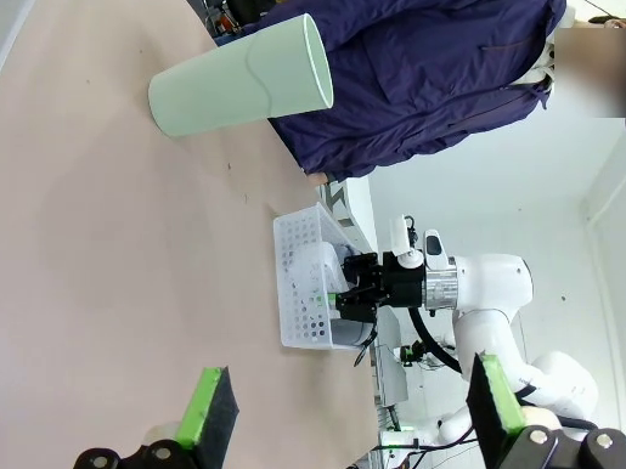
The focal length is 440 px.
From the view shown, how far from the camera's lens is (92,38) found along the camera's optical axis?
30.6cm

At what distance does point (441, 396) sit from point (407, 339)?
555mm

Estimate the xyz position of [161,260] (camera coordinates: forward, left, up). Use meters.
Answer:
(0.370, 0.133, -0.023)

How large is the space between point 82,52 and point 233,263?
0.963 feet

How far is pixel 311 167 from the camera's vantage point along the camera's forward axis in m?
0.899

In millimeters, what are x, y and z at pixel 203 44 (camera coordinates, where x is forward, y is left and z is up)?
(510, 139, 240)

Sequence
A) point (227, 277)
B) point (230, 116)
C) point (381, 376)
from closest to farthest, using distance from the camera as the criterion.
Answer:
point (230, 116) → point (227, 277) → point (381, 376)

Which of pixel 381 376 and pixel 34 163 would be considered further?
pixel 381 376

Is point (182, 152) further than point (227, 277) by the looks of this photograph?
No

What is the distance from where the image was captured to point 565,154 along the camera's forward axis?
2904 mm

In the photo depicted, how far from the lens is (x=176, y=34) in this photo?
0.447 metres

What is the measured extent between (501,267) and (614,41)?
1.495 ft

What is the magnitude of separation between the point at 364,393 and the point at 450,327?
8.225ft

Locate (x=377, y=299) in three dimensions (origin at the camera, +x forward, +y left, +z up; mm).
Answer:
(673, -100, -101)

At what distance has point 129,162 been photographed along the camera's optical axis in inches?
13.54

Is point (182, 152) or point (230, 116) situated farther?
point (182, 152)

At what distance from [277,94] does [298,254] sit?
0.308 m

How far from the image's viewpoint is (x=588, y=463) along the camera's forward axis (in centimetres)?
7.8

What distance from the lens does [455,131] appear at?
86.2cm

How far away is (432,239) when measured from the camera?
668 millimetres

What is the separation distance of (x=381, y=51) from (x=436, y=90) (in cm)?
12.6

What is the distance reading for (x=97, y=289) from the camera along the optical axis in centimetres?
28.5

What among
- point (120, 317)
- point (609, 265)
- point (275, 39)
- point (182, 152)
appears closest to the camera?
point (120, 317)
